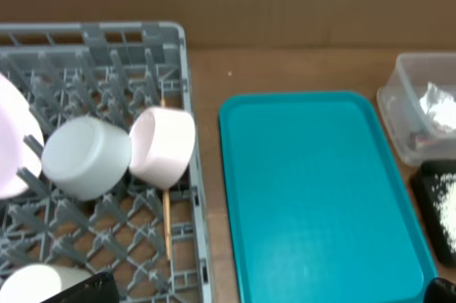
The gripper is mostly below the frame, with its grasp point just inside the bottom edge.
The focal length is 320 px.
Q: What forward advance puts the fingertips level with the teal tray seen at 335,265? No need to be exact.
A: Something like 0.31 m.
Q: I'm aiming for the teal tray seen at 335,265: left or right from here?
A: The answer is right.
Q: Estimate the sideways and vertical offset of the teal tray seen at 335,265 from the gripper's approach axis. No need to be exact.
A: Go 0.10 m right and 0.26 m down.
